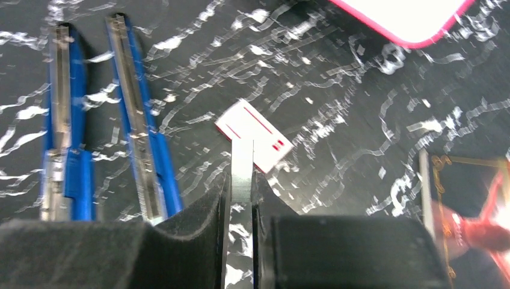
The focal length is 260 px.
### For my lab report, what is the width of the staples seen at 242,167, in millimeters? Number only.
12

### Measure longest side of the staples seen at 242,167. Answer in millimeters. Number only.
36

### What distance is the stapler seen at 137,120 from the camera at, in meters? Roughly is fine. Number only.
0.24

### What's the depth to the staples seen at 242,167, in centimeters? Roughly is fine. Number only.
15

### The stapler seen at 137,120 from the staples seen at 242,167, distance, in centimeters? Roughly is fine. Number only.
14

